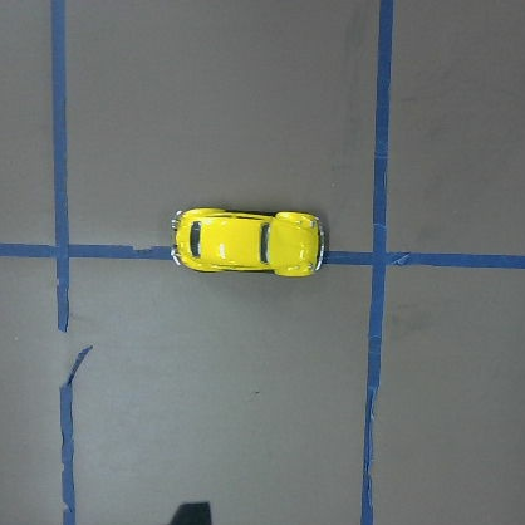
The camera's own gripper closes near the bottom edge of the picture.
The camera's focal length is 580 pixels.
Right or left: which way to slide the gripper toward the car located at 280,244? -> left
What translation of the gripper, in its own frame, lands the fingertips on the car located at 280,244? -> left: 2.3 in, up: 2.7 in and forward: 10.6 in
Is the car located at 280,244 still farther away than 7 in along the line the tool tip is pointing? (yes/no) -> yes
